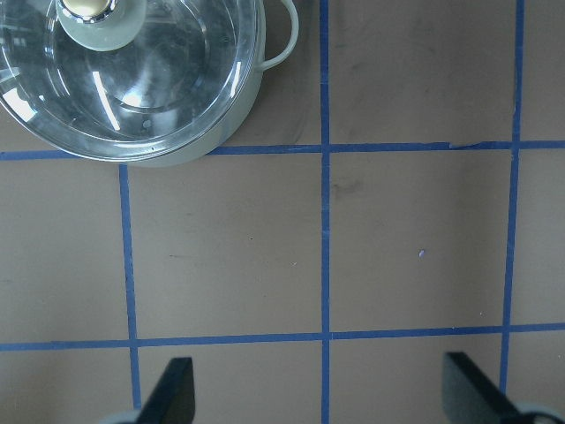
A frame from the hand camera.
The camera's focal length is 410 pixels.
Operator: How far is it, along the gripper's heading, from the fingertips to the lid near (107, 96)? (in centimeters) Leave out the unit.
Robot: 23.0
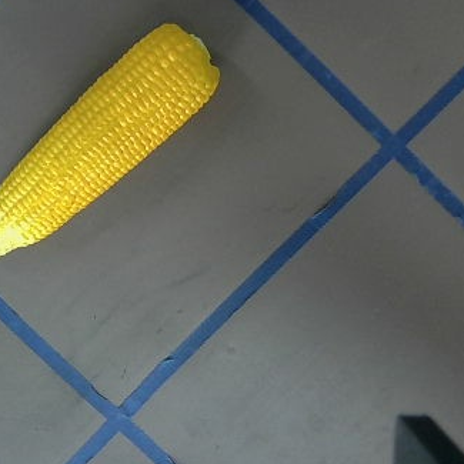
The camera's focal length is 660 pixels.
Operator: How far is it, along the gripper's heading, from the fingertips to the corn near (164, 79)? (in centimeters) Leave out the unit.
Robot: 20.5
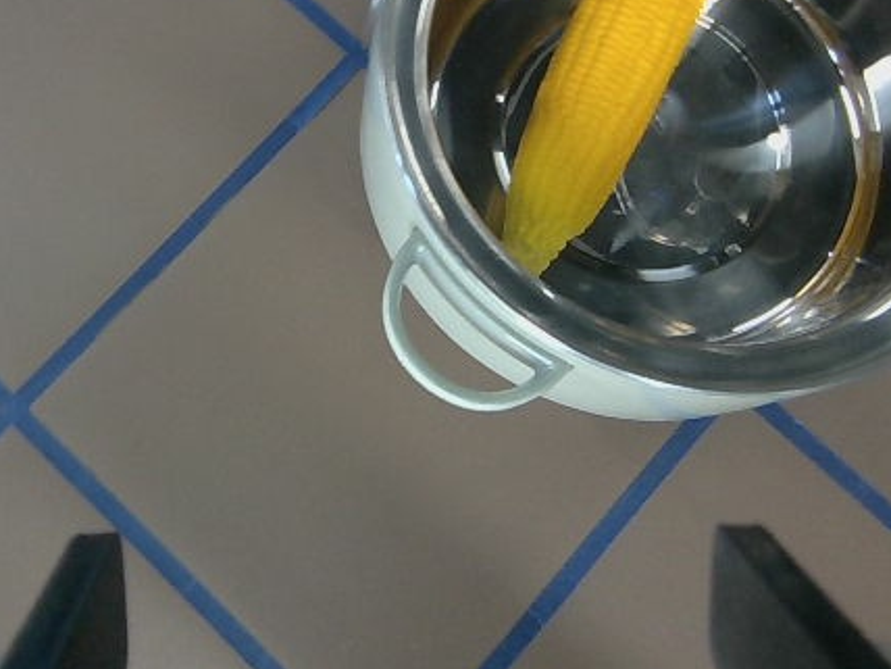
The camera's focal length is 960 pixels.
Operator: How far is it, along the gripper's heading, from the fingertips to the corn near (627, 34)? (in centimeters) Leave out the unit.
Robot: 23.4
